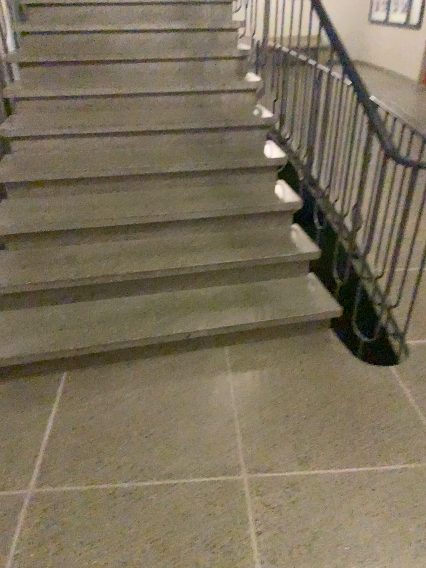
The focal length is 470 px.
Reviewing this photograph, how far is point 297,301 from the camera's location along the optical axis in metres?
2.33

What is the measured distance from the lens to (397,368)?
2.13 meters

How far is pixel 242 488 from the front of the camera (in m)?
1.59

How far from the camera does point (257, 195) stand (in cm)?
263

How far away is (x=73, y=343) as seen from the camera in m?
2.08

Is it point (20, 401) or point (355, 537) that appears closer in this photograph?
point (355, 537)

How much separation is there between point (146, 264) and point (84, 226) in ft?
1.34

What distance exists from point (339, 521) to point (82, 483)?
0.85 meters

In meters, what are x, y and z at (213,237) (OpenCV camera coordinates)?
(0.00, -0.21, 2.48)

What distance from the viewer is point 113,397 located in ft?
6.42

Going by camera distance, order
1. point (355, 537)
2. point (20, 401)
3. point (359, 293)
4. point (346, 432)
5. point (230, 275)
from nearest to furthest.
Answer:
point (355, 537) < point (346, 432) < point (20, 401) < point (359, 293) < point (230, 275)

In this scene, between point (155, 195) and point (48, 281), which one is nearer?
point (48, 281)

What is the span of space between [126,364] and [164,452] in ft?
1.74

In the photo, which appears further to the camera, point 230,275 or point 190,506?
point 230,275

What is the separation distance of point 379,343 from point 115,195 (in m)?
1.54

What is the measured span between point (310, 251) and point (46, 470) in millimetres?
1582

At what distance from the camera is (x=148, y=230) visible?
2518mm

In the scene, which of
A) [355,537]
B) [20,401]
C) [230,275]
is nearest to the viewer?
[355,537]

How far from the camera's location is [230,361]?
7.05 feet

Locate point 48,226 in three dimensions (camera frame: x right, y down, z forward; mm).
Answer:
(-847, -267, 2447)

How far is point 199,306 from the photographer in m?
2.28

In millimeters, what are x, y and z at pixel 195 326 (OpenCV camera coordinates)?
(-76, 219, 2143)

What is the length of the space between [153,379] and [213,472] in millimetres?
542
